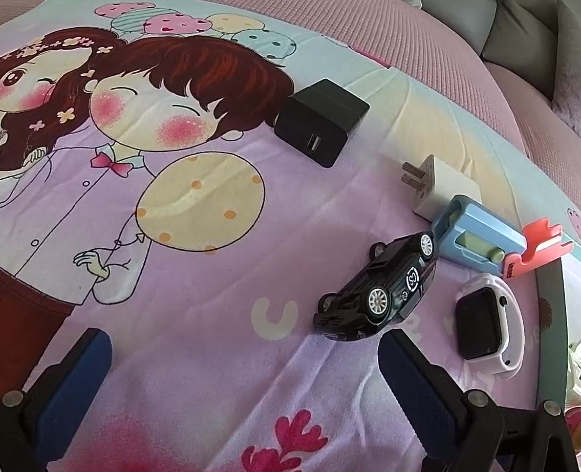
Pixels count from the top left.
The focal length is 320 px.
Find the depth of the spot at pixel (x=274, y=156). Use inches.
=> ~7 inches
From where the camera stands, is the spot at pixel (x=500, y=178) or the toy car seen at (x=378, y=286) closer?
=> the toy car seen at (x=378, y=286)
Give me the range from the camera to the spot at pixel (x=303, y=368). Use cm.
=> ~12 centimeters
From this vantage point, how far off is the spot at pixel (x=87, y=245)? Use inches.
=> ~5 inches
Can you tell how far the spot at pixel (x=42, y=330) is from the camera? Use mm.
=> ~97 millimeters
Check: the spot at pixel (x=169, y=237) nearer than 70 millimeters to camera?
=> no
